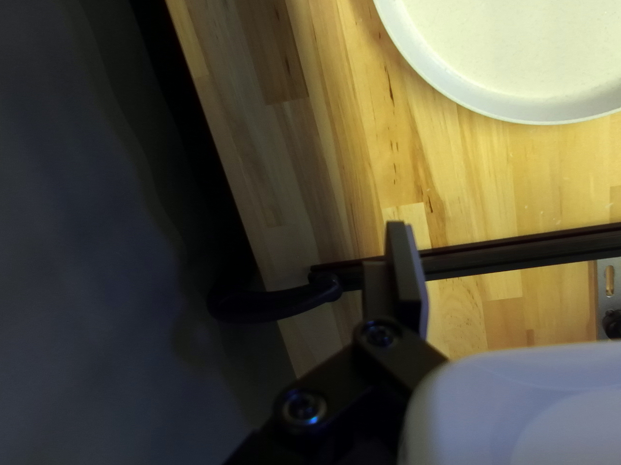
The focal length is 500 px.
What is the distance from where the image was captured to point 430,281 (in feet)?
1.412

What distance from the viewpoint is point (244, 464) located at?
0.087m

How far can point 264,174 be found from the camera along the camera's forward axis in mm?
415

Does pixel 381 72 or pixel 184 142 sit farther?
pixel 184 142

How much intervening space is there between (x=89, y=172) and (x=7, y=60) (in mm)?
93

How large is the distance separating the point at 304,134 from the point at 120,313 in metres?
0.209

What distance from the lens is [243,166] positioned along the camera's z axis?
0.415m

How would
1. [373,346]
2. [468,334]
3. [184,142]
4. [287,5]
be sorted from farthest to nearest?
[184,142], [468,334], [287,5], [373,346]

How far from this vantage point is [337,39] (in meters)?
0.358

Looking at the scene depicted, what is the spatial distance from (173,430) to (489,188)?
344 millimetres

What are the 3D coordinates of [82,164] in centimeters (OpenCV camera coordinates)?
(-17.8, -5.3, 41.0)

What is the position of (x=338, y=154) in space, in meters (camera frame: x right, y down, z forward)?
(0.023, -0.062, 0.396)

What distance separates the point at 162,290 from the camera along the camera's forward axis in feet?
1.554

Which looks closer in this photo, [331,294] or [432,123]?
[432,123]

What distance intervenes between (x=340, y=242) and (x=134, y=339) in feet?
0.627

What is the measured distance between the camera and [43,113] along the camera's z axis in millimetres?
382

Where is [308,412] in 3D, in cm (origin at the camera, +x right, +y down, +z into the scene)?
(0.0, 3.3, 9.2)

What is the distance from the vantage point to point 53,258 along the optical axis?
1.211ft

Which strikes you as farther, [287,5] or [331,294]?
[331,294]

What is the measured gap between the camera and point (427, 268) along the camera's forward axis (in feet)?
1.358

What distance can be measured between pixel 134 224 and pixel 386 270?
367 millimetres

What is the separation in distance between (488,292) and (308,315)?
0.166 metres

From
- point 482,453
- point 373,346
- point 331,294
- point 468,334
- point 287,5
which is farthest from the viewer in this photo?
point 468,334
